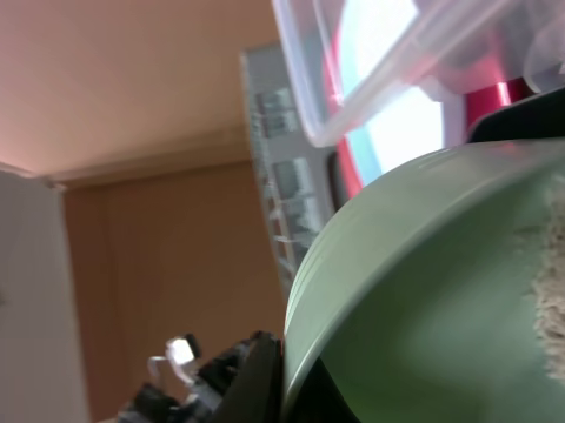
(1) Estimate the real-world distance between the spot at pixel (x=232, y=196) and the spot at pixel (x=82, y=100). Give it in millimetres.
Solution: 555
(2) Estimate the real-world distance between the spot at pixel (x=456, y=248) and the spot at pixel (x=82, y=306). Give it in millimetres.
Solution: 1201
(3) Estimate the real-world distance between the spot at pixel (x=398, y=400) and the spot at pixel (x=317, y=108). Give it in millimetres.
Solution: 109
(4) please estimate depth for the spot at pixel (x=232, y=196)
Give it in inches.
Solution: 47.8
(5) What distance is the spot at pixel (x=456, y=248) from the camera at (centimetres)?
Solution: 12.2
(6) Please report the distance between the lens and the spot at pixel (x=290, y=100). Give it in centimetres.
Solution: 49.5
